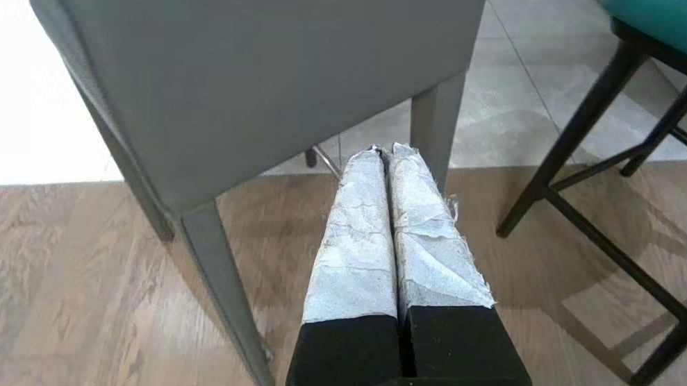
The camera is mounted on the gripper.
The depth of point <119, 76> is 296 mm.
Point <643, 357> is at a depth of 863 mm.
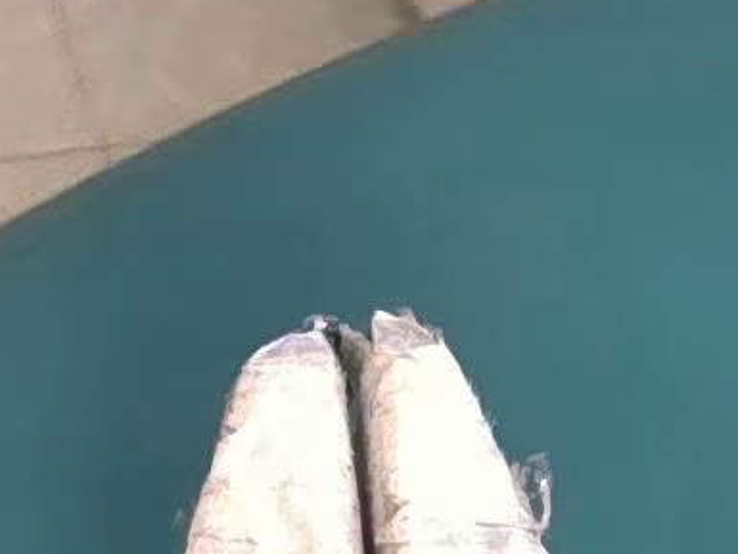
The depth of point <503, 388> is 335 mm.
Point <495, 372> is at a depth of 339 mm.
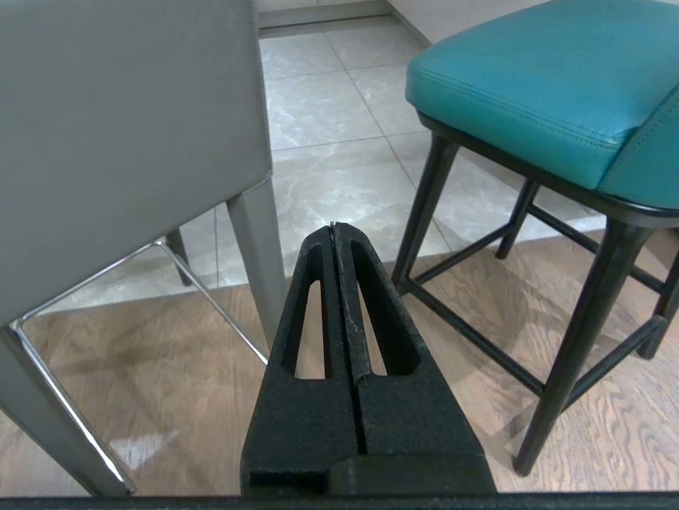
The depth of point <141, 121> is 401 mm.
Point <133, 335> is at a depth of 1035 mm.
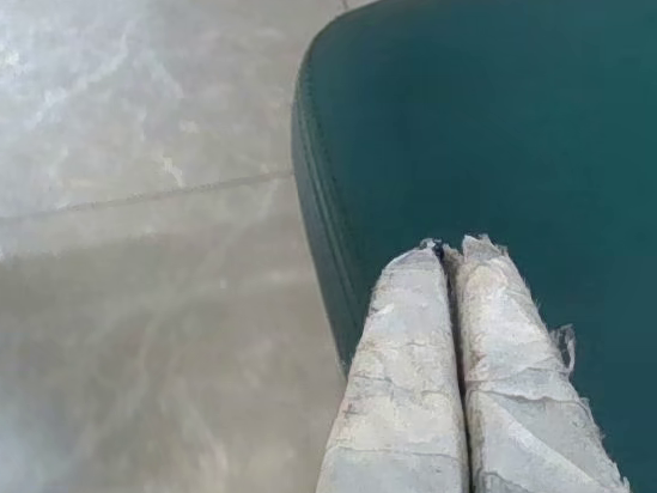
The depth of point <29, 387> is 936 mm.
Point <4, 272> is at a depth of 1048 mm.
